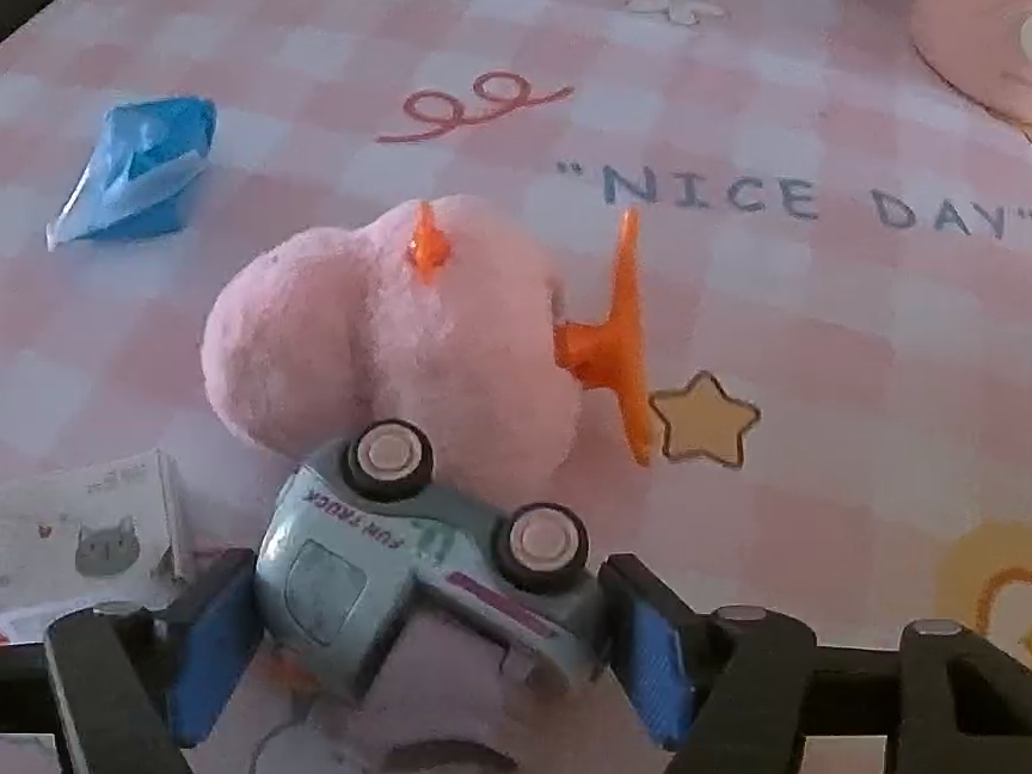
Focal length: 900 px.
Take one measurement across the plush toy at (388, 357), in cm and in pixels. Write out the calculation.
Actual size ≈ 8.6 cm
Endpoints: (203, 369), (640, 342)
Apparent size = √((640 − 203)² + (369 − 342)²) = 438 px
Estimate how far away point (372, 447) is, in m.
0.128
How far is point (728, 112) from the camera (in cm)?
26.4
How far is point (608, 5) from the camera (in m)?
0.305
